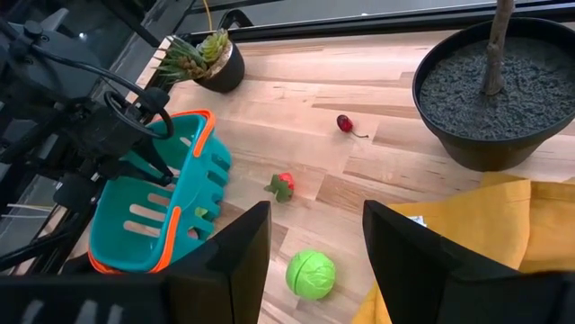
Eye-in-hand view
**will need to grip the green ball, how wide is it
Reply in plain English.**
Side to side, the width of the green ball is about 49 millimetres.

